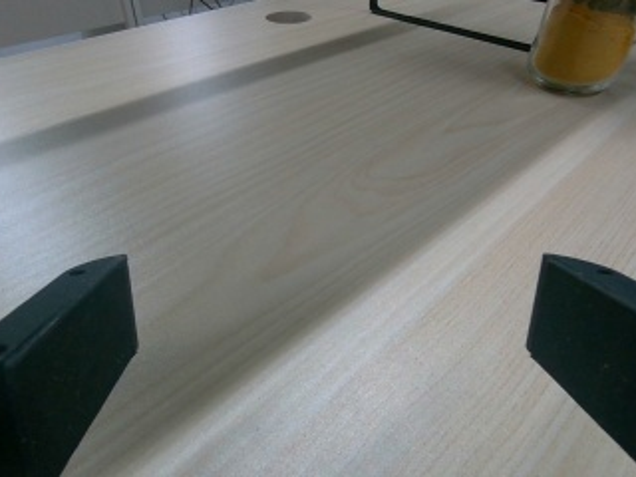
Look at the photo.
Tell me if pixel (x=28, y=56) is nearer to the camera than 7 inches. no
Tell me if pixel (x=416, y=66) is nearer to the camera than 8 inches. no
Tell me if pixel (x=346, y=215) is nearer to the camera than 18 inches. yes
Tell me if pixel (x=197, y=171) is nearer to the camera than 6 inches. no
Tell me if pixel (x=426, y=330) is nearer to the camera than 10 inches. yes
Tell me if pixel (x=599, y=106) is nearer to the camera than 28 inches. yes
